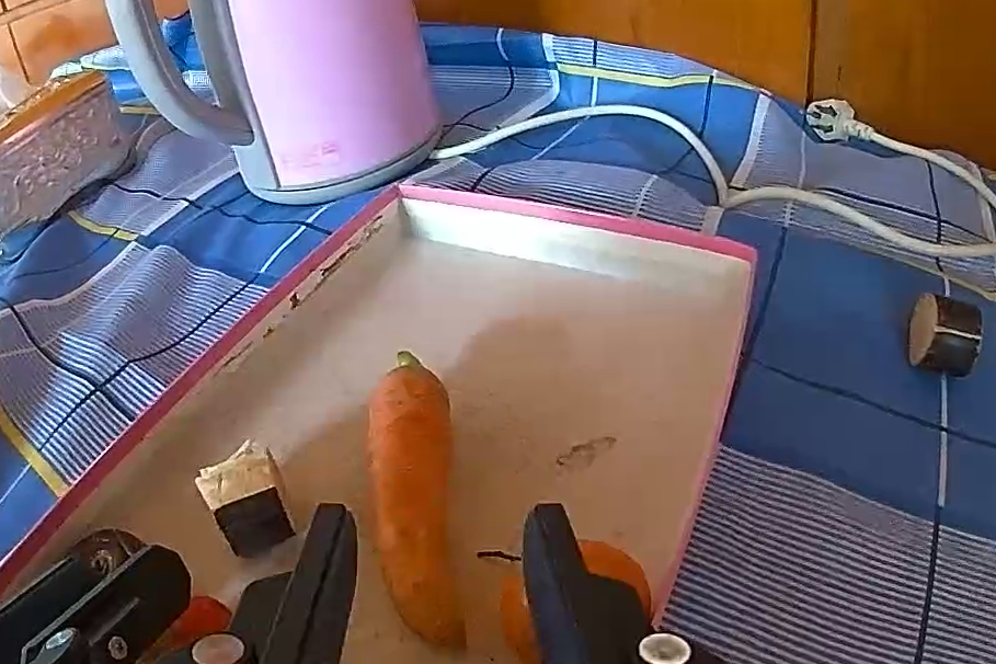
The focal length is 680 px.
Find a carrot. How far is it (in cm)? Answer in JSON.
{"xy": [414, 488], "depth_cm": 20.3}
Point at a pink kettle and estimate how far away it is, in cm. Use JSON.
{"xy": [277, 4], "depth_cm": 33.2}
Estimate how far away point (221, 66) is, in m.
0.354
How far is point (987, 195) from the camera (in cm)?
30.7
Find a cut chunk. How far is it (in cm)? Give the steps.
Pixel: (247, 499)
Opposite edges: (225, 457), (275, 544)
Apparent span = sqrt((275 - 225)**2 + (544 - 457)**2) = 100 px
True span ~ 3.2 cm
Depth = focal length * true span / apparent span = 680 * 3.2 / 100 = 21.8 cm
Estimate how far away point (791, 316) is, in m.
0.274
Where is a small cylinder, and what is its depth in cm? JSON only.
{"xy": [946, 333], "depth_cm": 22.1}
